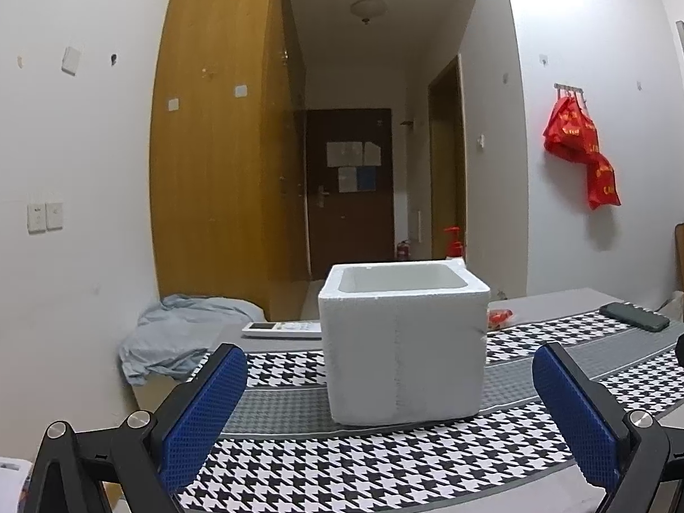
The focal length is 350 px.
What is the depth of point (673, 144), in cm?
172.7
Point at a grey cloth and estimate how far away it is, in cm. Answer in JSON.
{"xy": [169, 338], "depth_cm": 109.9}
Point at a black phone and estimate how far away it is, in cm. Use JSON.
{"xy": [633, 315], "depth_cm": 58.3}
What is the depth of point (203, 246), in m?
1.46
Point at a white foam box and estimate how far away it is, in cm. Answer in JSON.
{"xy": [403, 328], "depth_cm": 34.3}
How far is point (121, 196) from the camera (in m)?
1.11
